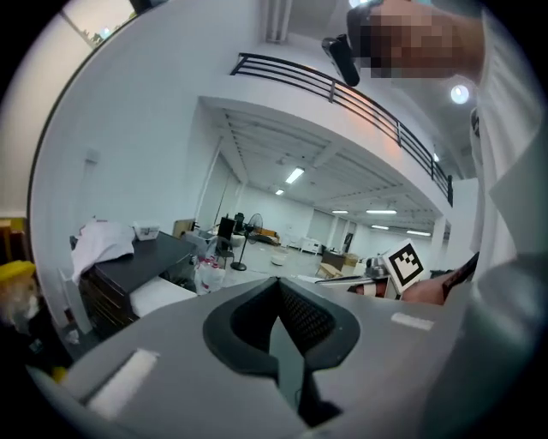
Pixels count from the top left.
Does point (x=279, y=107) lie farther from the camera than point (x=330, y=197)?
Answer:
no
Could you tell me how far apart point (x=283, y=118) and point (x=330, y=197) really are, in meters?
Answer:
4.18 meters
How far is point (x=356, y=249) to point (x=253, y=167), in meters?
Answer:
6.12 meters
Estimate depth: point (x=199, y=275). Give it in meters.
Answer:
1.14 meters
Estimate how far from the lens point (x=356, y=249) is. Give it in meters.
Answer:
5.86 meters
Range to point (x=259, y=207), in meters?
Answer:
5.77 meters
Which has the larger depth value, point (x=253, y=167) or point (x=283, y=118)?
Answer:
point (x=253, y=167)
